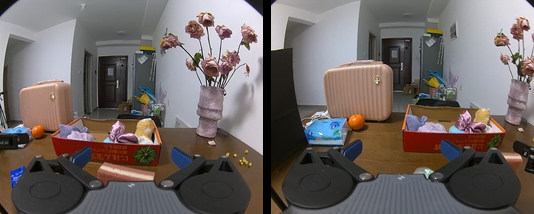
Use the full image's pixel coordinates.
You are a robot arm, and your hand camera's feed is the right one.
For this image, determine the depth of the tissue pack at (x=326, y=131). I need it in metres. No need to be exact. Around 0.33 metres.
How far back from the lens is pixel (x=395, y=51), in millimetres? Around 4424 millimetres.
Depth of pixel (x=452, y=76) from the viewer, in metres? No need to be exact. Around 2.18 metres.
